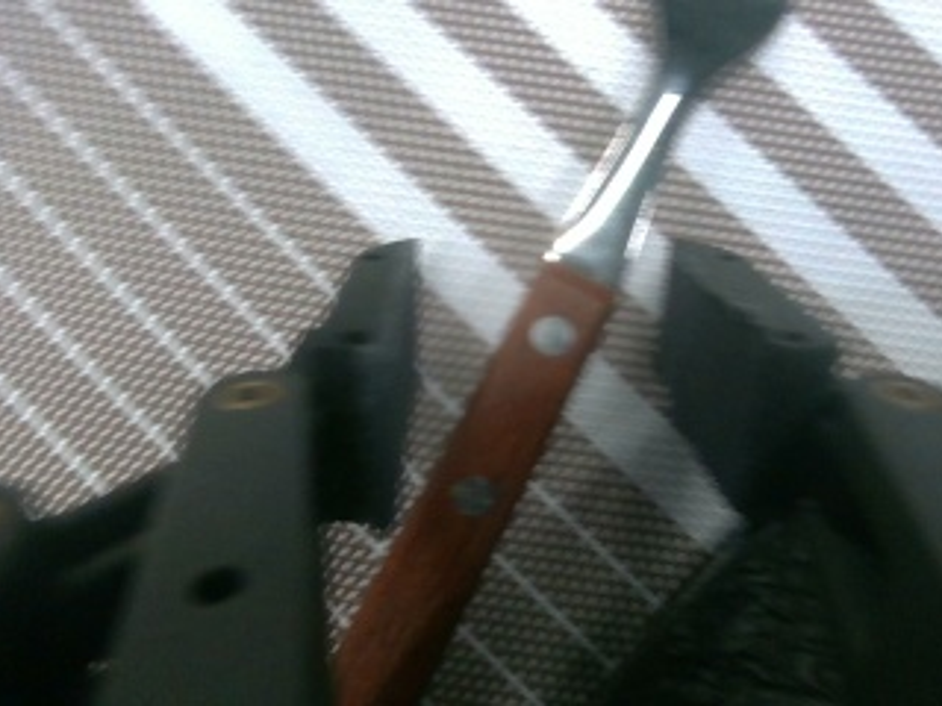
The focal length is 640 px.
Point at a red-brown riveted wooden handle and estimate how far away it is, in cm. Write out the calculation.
Location: (398, 636)
Opposite edges: (432, 474), (511, 514)
Size in the image = √((511 − 432)² + (514 − 474)²) = 89 px
Physical size ≈ 1.3 cm
Distance from the camera = focal length × physical size / size in the image = 640 × 1.3 / 89 = 9.3 cm
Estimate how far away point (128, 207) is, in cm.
11.0
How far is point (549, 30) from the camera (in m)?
0.112
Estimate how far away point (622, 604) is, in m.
0.105
